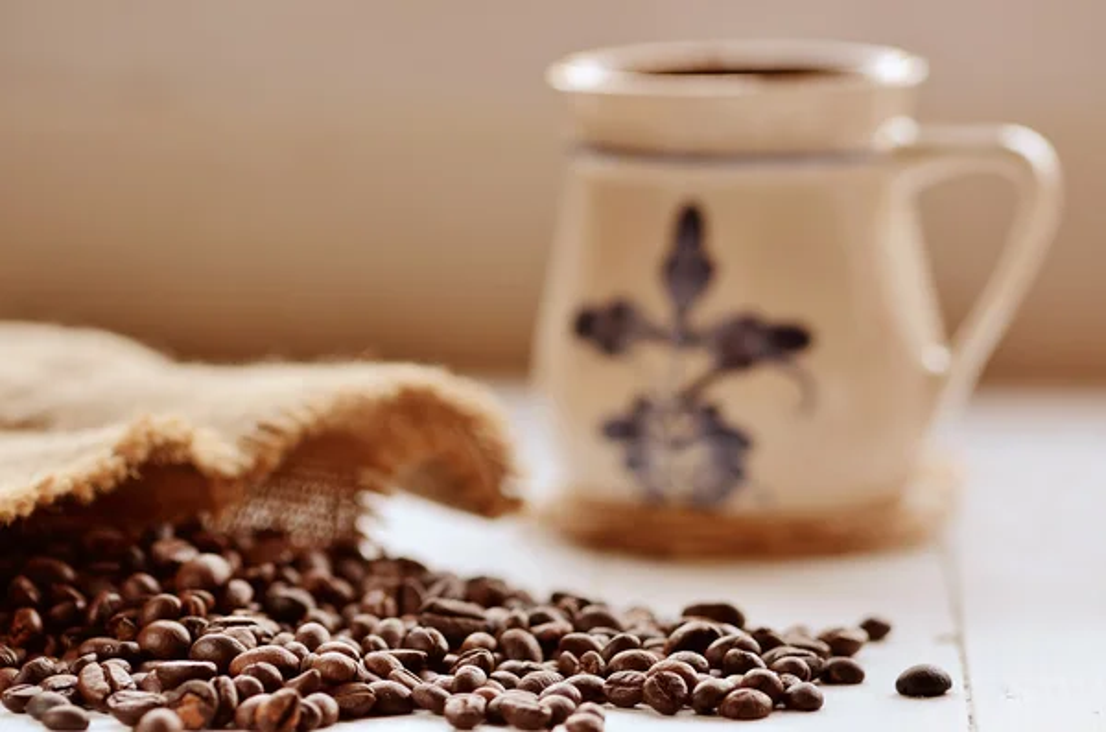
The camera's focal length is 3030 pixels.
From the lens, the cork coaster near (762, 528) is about 63 cm away.
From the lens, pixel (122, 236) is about 84 cm away.
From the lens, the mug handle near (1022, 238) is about 64 cm away.
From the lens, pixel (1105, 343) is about 81 cm away.
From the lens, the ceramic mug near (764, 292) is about 62 cm away.
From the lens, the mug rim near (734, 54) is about 66 cm away.
